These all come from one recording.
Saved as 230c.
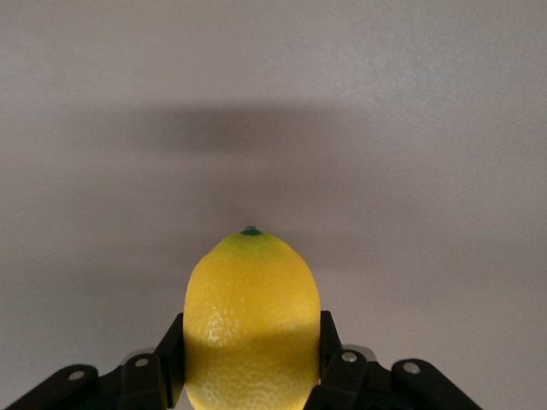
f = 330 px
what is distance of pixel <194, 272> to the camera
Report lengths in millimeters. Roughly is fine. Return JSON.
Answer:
{"value_mm": 142}
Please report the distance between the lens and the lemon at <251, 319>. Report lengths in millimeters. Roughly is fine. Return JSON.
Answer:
{"value_mm": 118}
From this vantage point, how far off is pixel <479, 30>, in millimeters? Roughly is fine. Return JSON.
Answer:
{"value_mm": 187}
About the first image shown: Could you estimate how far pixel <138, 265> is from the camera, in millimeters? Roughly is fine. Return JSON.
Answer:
{"value_mm": 257}
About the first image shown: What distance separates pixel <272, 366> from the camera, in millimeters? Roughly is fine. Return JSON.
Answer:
{"value_mm": 116}
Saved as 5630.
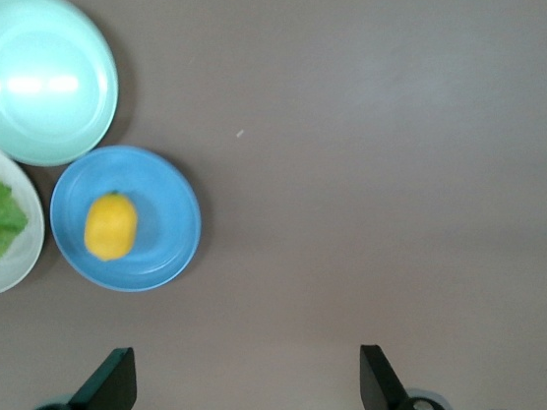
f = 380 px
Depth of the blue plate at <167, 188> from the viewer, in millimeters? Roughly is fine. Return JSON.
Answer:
{"value_mm": 504}
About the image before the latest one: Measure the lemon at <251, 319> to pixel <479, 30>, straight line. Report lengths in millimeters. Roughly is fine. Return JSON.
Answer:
{"value_mm": 201}
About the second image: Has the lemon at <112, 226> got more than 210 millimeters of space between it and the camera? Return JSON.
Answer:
{"value": true}
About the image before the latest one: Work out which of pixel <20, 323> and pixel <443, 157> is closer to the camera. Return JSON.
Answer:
{"value": "pixel <443, 157>"}
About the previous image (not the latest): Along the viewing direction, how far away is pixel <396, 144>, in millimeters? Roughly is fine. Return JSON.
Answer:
{"value_mm": 211}
